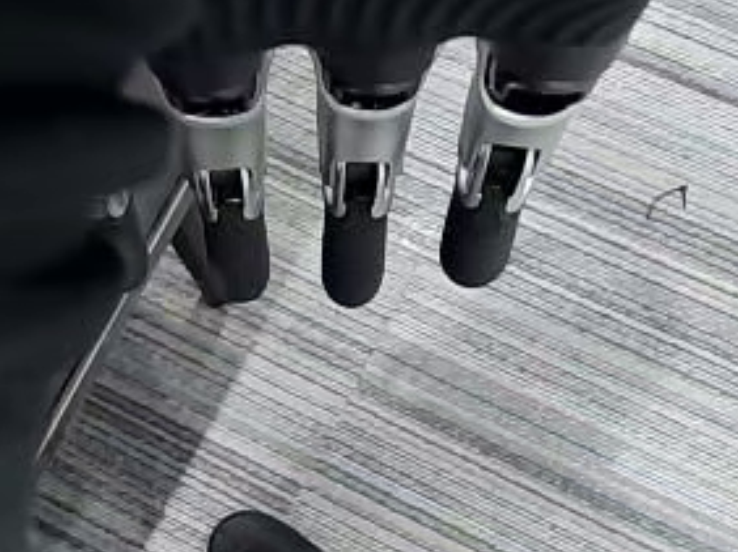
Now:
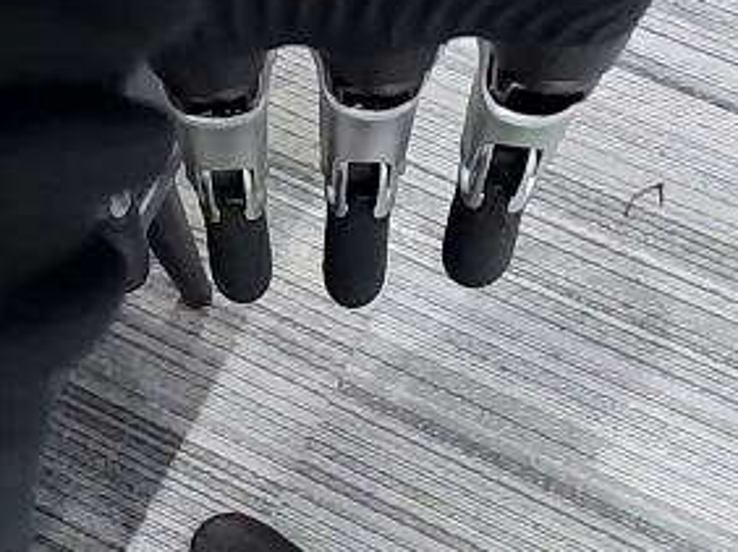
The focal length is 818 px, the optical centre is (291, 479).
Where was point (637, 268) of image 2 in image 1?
[657, 270]
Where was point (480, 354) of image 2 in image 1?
[498, 355]
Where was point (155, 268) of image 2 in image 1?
[173, 267]
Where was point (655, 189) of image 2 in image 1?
[678, 191]
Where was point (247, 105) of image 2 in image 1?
on the gripper
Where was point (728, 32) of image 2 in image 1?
out of view
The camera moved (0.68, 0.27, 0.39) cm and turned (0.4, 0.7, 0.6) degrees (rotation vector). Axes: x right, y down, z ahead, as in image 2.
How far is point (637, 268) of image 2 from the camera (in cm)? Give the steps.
Match in image 1: (657, 270)
Lens distortion: small
With the camera's turn undone = (657, 270) rotated by (-0.4, -0.7, -0.6) degrees = (642, 273)
Disparity in x = 642 - 637 = 5 px, too small to triangulate
Estimated depth ~ 59.8 cm
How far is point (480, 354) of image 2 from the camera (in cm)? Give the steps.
Match in image 1: (498, 355)
Lens distortion: small
With the camera's turn undone = (498, 355) rotated by (-0.4, -0.7, -0.6) degrees = (486, 359)
Disparity in x = 486 - 480 = 6 px, too small to triangulate
Estimated depth ~ 59.6 cm
